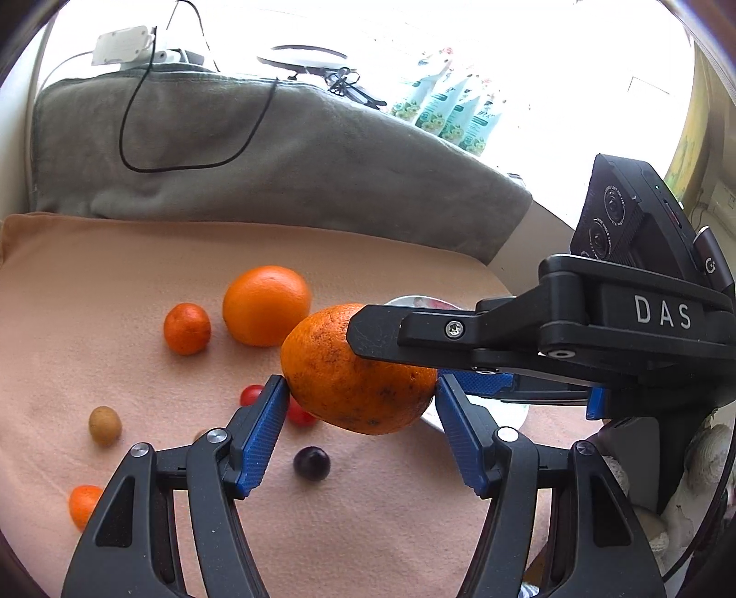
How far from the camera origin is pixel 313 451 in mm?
156

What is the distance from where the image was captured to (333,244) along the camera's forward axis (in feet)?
1.22

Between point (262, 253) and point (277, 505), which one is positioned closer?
point (277, 505)

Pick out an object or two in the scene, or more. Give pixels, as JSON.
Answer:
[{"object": "brownish small fruit", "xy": [105, 425]}]

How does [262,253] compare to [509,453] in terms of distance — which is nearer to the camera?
[509,453]

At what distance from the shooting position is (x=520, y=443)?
6.6cm

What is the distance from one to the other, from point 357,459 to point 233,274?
8.39 inches

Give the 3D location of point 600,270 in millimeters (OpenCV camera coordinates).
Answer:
(51, -8, 44)

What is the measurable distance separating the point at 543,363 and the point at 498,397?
8.0cm

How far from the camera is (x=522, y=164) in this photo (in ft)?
4.28

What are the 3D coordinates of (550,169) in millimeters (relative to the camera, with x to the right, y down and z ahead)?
(1214, -881, 1368)

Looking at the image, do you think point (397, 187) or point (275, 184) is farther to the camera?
point (397, 187)

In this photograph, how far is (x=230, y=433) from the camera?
2.91 inches

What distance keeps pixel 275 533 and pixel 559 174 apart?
2153mm

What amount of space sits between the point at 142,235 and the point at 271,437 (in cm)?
30.9

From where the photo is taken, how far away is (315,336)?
4.27 inches

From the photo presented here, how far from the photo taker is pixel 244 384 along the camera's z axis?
0.638 feet

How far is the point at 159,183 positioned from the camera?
24.1 centimetres
